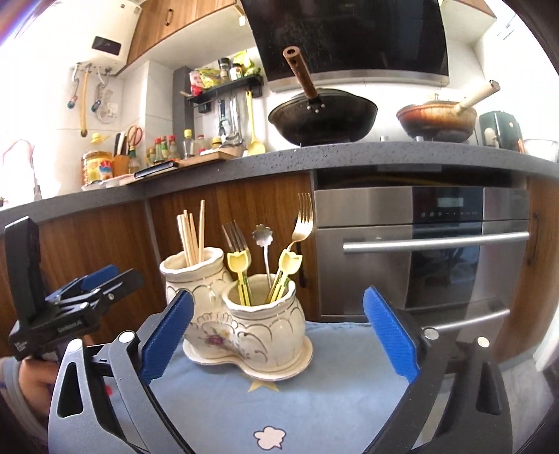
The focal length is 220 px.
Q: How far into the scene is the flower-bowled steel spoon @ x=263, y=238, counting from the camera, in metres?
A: The camera is 0.276 metres from the flower-bowled steel spoon @ x=263, y=238.
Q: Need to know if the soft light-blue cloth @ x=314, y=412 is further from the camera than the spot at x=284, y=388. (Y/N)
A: N
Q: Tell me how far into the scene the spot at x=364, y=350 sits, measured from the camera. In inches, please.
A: Depth: 9.5 inches.
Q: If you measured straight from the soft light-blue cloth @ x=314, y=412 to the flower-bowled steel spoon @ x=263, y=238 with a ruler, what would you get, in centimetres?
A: Close to 22.2 centimetres.
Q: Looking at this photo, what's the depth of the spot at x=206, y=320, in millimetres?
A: I'd say 215 millimetres.
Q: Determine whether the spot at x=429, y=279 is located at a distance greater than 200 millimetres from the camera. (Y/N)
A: Y
